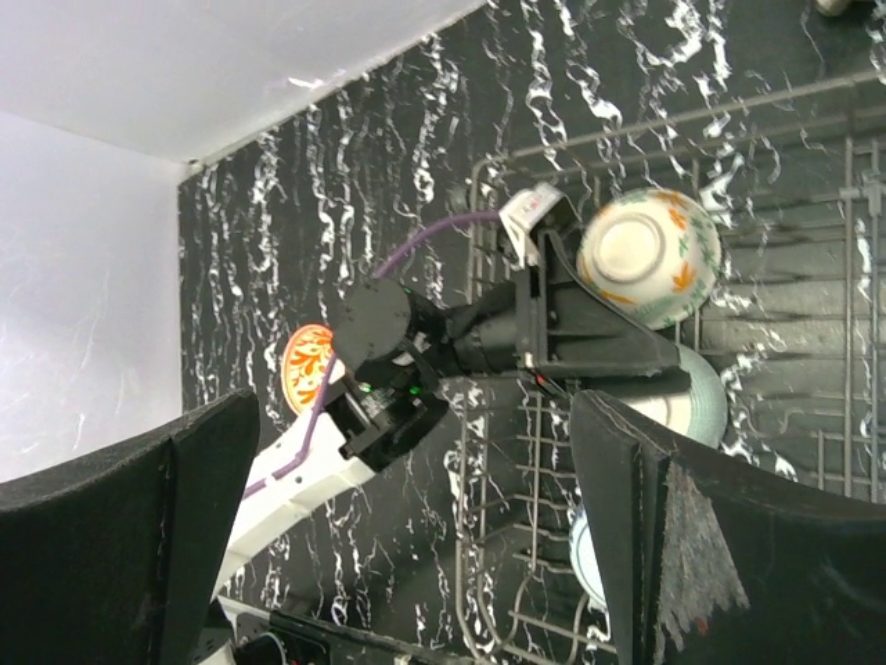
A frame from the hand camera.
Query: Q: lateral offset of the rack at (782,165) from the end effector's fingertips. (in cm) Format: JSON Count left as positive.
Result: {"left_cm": -27.5}
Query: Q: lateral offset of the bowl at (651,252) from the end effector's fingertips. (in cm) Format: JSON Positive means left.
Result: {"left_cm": -16.9}
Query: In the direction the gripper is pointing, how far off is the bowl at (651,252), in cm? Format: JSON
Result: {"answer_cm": 22.6}
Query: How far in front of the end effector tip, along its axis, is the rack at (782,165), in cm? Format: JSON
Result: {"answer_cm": 28.1}
